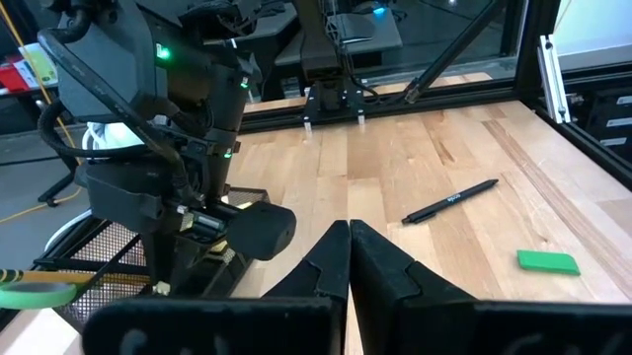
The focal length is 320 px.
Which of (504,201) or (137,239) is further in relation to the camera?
(504,201)

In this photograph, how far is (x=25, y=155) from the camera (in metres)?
3.114

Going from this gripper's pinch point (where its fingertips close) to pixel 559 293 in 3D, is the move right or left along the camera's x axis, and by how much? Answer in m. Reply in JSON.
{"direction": "right", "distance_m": 0.203}

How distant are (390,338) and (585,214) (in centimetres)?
40.0

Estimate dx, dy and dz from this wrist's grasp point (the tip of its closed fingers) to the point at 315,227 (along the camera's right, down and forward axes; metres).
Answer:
(-0.014, 0.040, 0.295)

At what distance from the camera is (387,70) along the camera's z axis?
2.937 feet

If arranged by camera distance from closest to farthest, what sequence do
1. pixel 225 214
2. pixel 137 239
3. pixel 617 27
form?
pixel 225 214, pixel 137 239, pixel 617 27

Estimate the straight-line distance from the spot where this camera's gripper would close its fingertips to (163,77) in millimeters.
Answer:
143

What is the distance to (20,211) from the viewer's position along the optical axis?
2.222m

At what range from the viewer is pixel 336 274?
0.067m

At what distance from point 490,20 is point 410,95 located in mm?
173

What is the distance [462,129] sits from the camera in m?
0.540

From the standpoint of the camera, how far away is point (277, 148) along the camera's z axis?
0.599 metres

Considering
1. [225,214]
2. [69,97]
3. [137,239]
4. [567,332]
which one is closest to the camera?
[567,332]

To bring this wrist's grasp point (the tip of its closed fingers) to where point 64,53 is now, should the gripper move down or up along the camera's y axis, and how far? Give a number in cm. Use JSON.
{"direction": "up", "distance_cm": 8.6}

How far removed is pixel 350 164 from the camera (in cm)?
51.2

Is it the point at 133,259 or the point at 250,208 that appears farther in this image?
the point at 133,259

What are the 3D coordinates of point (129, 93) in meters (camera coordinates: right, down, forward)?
(-0.102, -0.047, 0.170)

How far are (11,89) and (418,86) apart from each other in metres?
2.357

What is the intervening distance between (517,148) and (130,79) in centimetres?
49.8

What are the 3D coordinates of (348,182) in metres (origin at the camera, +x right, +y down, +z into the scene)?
(0.043, 0.003, 0.470)

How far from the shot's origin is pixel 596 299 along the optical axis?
0.270 m

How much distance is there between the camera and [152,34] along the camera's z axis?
171 millimetres

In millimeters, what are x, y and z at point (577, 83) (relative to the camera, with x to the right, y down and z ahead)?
(467, -176, 572)

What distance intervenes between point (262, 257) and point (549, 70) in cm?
56.1

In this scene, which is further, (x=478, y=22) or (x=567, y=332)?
(x=478, y=22)

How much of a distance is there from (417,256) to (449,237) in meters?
0.047
